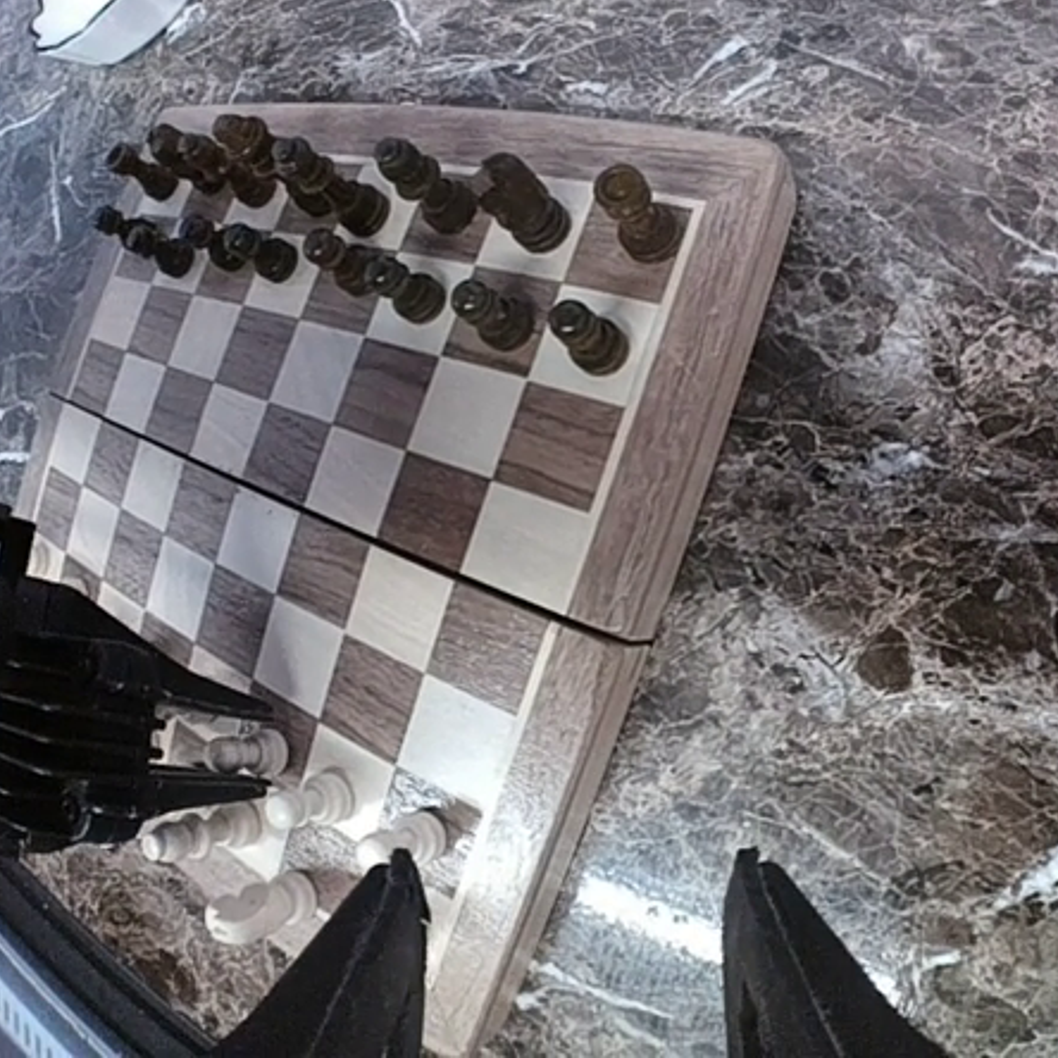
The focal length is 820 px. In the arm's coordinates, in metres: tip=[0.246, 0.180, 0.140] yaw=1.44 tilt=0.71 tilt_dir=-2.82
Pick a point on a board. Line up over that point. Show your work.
Board: at (527, 475)
Spot straight below the gripper: (740, 754)
Error right in the image: about -0.053 m
Error up in the image: about 0.078 m
Image right, in the arm's axes = (cos(yaw), sin(yaw)) = (cos(1.44), sin(1.44)) = (0.130, 0.991)
Image up, in the arm's axes = (-sin(yaw), cos(yaw)) = (-0.991, 0.130)
Move = error right * image right + error up * image up = -0.053 * (0.130, 0.991) + 0.078 * (-0.991, 0.130) = (-0.084, -0.042) m
New position = tip + move = (0.246, 0.180) + (-0.084, -0.042) = (0.162, 0.138) m
Distance to move = sqrt((-0.084)^2 + (-0.042)^2) = 0.094 m
Lined up before moving (within 0.02 m)? 0.094 >= 0.02, so no
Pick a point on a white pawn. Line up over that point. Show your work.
White pawn: at (246, 916)
Spot straight below the gripper: (740, 754)
Error right in the image: about -0.129 m
Error up in the image: about -0.051 m
Image right, in the arm's axes = (cos(yaw), sin(yaw)) = (cos(1.44), sin(1.44)) = (0.130, 0.991)
Image up, in the arm's axes = (-sin(yaw), cos(yaw)) = (-0.991, 0.130)
Move = error right * image right + error up * image up = -0.129 * (0.130, 0.991) + (-0.051) * (-0.991, 0.130) = (0.034, -0.134) m
New position = tip + move = (0.246, 0.180) + (0.034, -0.134) = (0.280, 0.046) m
Distance to move = sqrt(0.034^2 + (-0.134)^2) = 0.138 m
Lined up before moving (within 0.02 m)? 0.138 >= 0.02, so no
